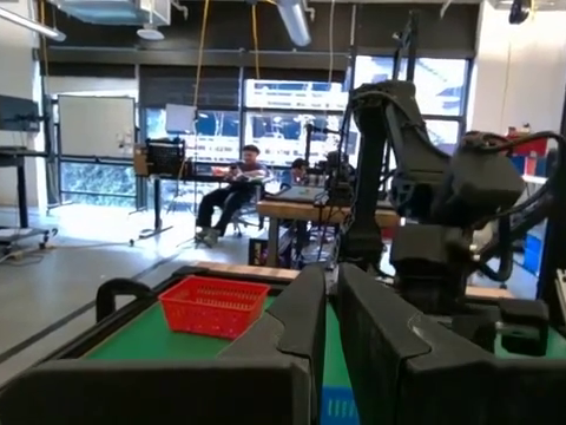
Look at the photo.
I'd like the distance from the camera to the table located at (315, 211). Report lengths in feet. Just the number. 6.5
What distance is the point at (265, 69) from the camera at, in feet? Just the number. 14.9
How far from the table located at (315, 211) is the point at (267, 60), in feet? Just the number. 10.2
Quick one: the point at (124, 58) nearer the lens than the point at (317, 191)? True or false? false
